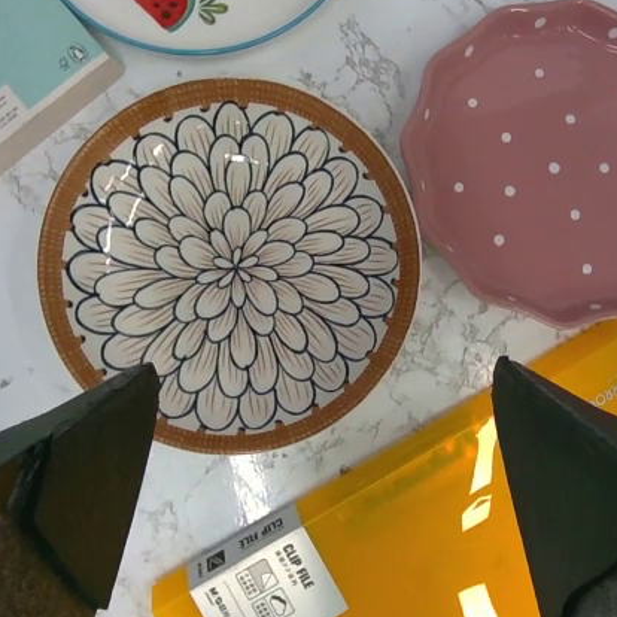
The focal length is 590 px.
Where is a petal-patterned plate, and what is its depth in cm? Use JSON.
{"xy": [228, 261], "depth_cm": 34.0}
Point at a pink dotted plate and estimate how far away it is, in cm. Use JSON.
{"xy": [570, 158], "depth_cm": 35.4}
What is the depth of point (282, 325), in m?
0.339
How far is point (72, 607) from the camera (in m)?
0.099
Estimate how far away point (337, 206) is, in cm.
34.2
